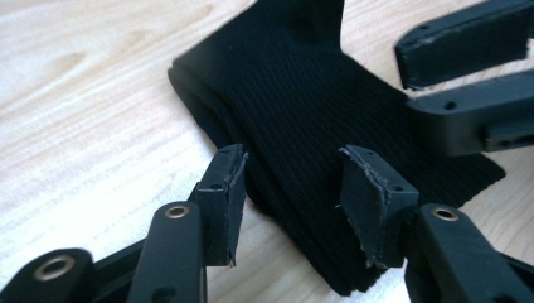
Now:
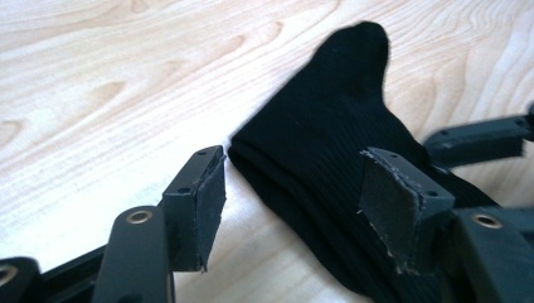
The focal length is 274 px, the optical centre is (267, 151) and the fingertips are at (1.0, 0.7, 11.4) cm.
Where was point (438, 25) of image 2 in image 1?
out of view
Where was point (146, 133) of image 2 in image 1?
[106, 101]
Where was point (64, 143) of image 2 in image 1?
[19, 113]
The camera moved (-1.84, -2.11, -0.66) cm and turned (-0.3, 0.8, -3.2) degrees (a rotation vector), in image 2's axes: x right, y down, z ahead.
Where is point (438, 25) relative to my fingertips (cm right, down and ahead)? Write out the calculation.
Match in image 1: out of view, so can't triangulate
Estimated depth ≈ 23.2 cm
Right of the camera ≈ 14.7 cm
Down from the camera ≈ -10.8 cm
From the fingertips = (right, down, depth) - fingertips = (14.7, -10.8, 23.2) - (1.0, 0.7, 11.4) = (13.7, -11.5, 11.8) cm
Between the fingers? no
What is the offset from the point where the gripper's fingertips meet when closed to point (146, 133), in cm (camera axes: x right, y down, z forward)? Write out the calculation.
Match in image 1: (106, 101)
Lens distortion: small
Corrected for the turn = (106, 101) rotated by (0.3, -0.8, 3.2) degrees = (104, 90)
Disparity in y = 90 - 133 = -43 px
Pixels from centre = 90 - 151 = -61 px
Depth = (focal length * move down - pixels from centre * move ahead) / disparity = (274 * (-2.11) - (-61) * (-0.66)) / (-43) = (-578.14 - 40.26) / (-43) = -618.4 / (-43) = 14.4 cm
Right of the camera = (x - centre x) * depth / focal length = (146 - 267) * 14.4 / 274 = -6.4 cm
Down from the camera = (y - centre y) * depth / focal length = (133 - 151) * 14.4 / 274 = -0.9 cm
From the fingertips = (right, down, depth) - fingertips = (-6.4, -0.9, 14.4) - (1.0, 0.7, 11.4) = (-7.4, -1.6, 3.0) cm
Between the fingers? no
